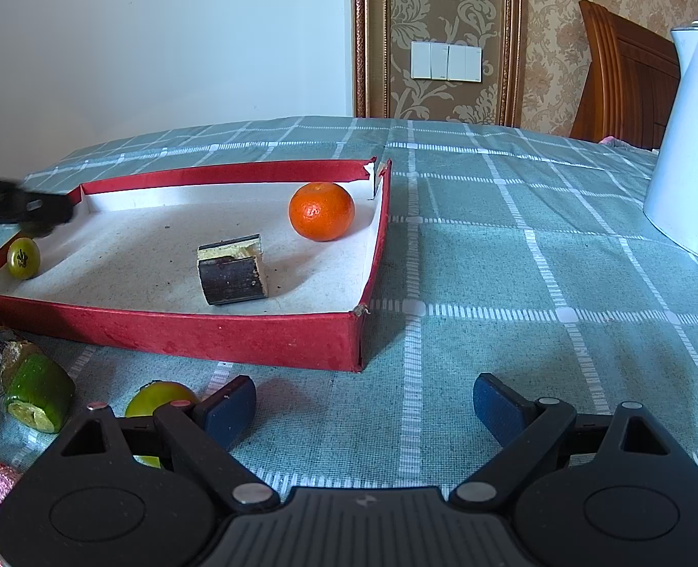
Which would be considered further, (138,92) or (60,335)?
(138,92)

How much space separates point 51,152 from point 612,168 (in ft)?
4.21

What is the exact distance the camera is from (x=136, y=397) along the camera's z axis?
0.410 feet

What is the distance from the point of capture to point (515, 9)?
0.68 metres

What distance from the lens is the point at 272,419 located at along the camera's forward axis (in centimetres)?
15.1

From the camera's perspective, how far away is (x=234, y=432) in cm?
11.1

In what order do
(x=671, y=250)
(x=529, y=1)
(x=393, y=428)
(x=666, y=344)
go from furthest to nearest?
(x=529, y=1) → (x=671, y=250) → (x=666, y=344) → (x=393, y=428)

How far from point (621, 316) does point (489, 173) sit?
0.765 ft

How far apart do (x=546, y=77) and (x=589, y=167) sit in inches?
24.02

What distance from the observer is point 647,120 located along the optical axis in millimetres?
781

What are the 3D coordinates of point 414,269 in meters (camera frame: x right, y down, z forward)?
(0.041, -0.009, 0.235)

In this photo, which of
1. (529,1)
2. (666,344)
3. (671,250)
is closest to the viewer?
(666,344)

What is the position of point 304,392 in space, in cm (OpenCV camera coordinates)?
(-2.0, 4.8, 16.3)

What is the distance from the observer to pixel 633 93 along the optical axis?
29.14 inches

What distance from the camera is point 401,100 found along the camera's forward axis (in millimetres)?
793

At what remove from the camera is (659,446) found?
58mm

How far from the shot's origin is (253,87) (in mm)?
806

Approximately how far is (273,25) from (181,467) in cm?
92.5

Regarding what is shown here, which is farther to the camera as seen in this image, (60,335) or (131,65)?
(131,65)

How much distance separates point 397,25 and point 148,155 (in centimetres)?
57.8

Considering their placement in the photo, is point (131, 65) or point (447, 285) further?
point (131, 65)

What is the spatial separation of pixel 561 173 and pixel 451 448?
387 millimetres

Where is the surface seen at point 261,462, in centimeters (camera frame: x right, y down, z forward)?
(-3.5, 6.9, 13.3)
